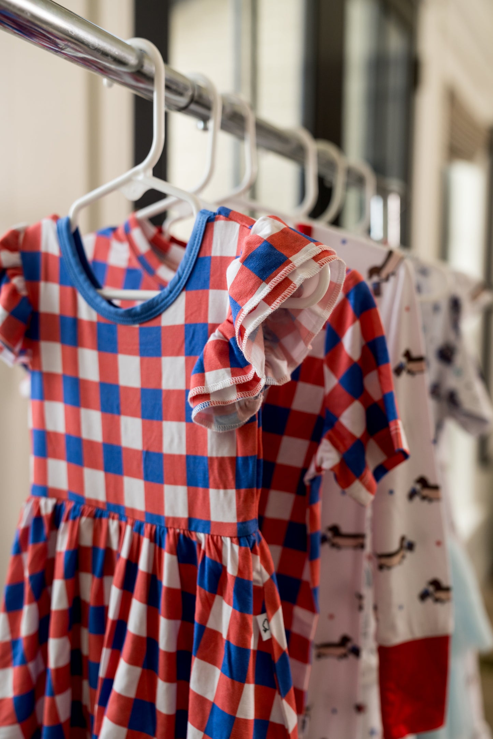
the hanger hook at (x=156, y=103) z-depth ... 59 centimeters
nearer item, the ruffle sleeve at (x=261, y=323) vs the round neckline at (x=91, y=284) ... The ruffle sleeve
camera-to-point (x=7, y=167) distance ... 75 centimeters
point (x=46, y=518) farther than point (x=82, y=34) by ... 12 centimeters
true distance the ruffle sleeve at (x=261, y=323) to the round neckline at (x=91, y=284) ... 17 centimeters
d(point (x=82, y=34), the hanger hook at (x=156, y=103)) ... 7 centimeters
point (x=379, y=389) distance from lens ... 61 centimeters
